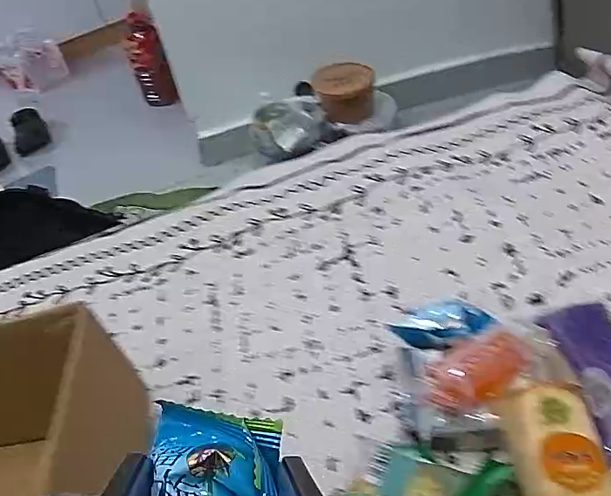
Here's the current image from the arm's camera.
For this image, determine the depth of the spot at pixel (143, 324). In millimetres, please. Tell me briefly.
Along the camera's viewing axis, the spot at pixel (143, 324) is 463 millimetres out.
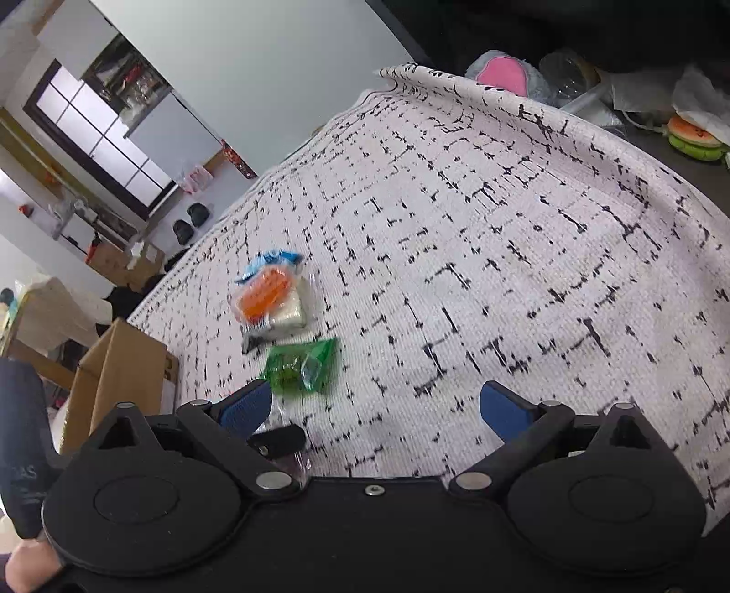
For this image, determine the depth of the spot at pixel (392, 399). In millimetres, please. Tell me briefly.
Along the camera's viewing axis, the spot at pixel (392, 399) is 203 millimetres out.
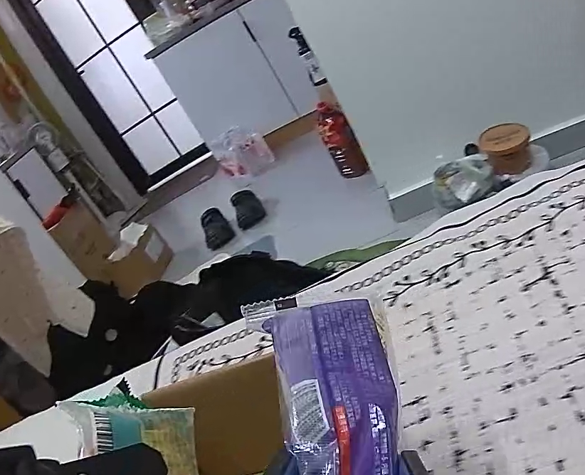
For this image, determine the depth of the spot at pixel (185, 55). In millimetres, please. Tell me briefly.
Along the camera's viewing axis, the spot at pixel (185, 55) is 2520 millimetres out.
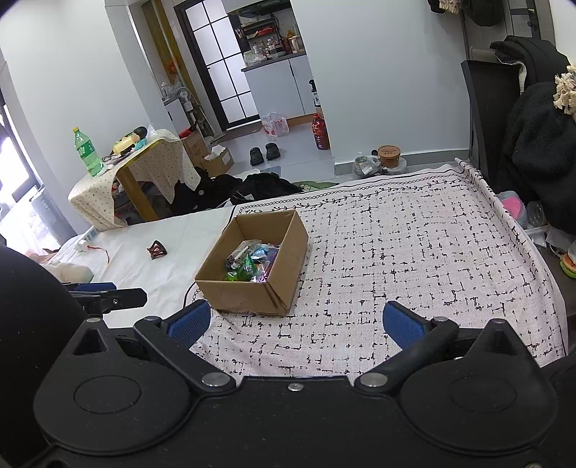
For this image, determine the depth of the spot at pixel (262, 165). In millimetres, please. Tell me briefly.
Along the camera's viewing axis, the spot at pixel (262, 165) is 2170 millimetres out.
